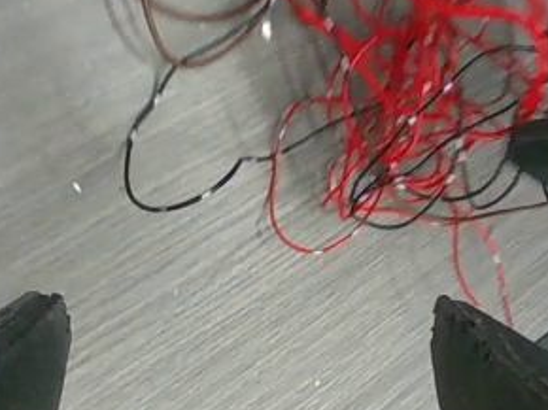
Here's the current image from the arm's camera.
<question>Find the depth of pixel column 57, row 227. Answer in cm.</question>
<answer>About 22.1 centimetres.</answer>
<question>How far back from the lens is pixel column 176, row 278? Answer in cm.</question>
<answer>About 24.6 centimetres.</answer>
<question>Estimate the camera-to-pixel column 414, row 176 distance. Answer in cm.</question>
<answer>About 29.0 centimetres.</answer>
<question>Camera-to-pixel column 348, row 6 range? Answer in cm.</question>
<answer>About 25.9 centimetres.</answer>
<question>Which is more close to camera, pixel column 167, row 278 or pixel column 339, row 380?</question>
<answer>Pixel column 167, row 278.</answer>
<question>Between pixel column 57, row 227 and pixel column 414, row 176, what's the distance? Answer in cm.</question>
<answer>About 13.9 centimetres.</answer>
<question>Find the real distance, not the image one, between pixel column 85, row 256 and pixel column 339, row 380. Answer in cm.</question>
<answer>About 11.9 centimetres.</answer>
